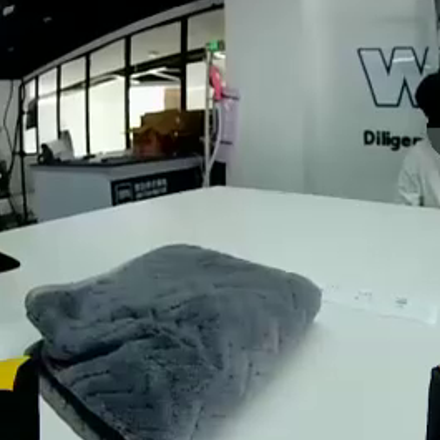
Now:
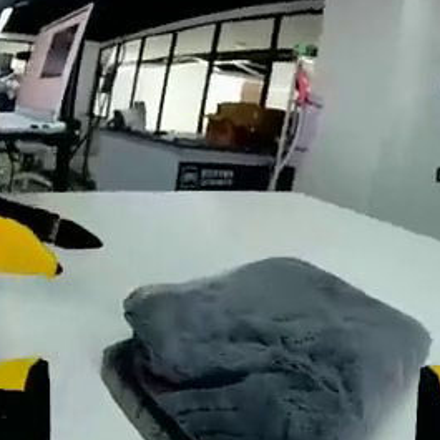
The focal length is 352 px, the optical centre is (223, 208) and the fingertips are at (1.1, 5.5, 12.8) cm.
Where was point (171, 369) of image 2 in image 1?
[61, 350]
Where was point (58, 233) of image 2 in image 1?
out of view
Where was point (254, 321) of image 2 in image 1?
[133, 302]
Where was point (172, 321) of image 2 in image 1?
[63, 313]
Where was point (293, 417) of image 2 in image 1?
[151, 371]
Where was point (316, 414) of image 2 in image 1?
[171, 366]
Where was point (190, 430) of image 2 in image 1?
[80, 396]
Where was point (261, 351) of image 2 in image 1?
[131, 323]
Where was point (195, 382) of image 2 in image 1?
[80, 357]
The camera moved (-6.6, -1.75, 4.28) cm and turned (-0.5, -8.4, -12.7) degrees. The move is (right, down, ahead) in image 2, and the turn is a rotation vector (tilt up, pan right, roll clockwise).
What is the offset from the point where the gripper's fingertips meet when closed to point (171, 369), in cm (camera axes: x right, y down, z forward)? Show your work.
Same point in image 1: (61, 350)
Lens distortion: too large to triangulate
Depth by eye: about 17.6 cm
Right of the camera: about -2.8 cm
Down from the camera: about 8.8 cm
From the fingertips = (right, down, depth) - fingertips = (-2.8, 8.8, 17.6) - (1.1, 5.5, 12.8) = (-3.9, 3.3, 4.8) cm
Would the fingertips close on that exact spot? no
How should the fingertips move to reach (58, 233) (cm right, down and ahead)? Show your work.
Same point in image 1: out of view, so can't triangulate
Depth by eye: about 30.5 cm
Right of the camera: about -15.5 cm
Down from the camera: about 2.3 cm
From the fingertips = (right, down, depth) - fingertips = (-15.5, 2.3, 30.5) - (1.1, 5.5, 12.8) = (-16.6, -3.2, 17.7) cm
Would the fingertips close on that exact spot? no
